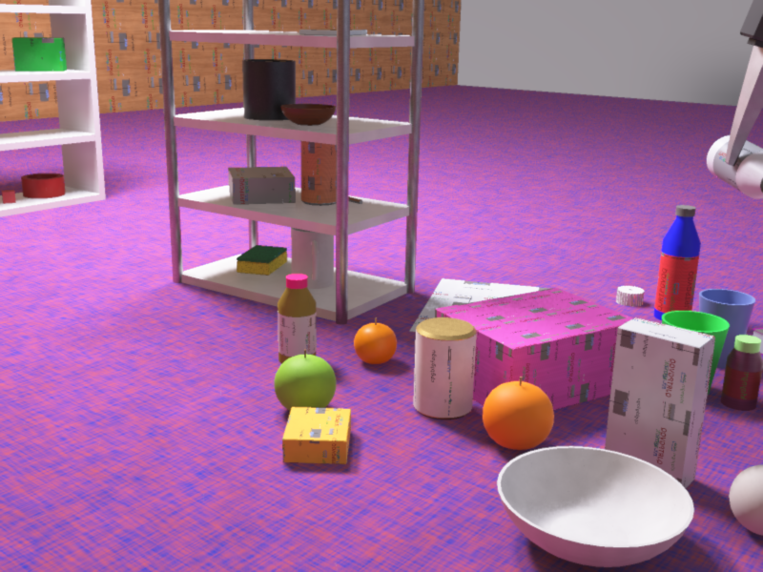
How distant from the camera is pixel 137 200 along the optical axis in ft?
7.412

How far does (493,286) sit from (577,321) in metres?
0.472

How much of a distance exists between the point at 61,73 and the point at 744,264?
1.625 meters

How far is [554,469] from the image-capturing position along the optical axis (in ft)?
2.907

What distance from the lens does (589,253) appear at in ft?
6.036

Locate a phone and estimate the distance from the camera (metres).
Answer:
(330, 31), 1.322 metres

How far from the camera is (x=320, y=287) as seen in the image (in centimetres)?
150.9

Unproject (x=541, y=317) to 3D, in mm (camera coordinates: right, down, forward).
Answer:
(210, 42, 1140)

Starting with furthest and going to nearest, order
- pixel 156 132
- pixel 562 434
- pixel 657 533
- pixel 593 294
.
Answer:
1. pixel 156 132
2. pixel 593 294
3. pixel 562 434
4. pixel 657 533

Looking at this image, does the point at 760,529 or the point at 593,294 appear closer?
the point at 760,529

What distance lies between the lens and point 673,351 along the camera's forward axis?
0.873 meters

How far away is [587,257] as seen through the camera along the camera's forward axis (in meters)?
1.802

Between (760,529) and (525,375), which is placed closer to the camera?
(760,529)

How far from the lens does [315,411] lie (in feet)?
3.314

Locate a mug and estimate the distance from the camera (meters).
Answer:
(268,88), 1.444 meters

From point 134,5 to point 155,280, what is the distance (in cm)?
303.9

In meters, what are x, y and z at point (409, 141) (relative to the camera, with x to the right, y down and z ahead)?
(0.048, -0.245, 1.469)

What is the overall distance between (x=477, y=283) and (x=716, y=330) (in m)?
0.534

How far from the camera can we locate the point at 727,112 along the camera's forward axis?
15.998ft
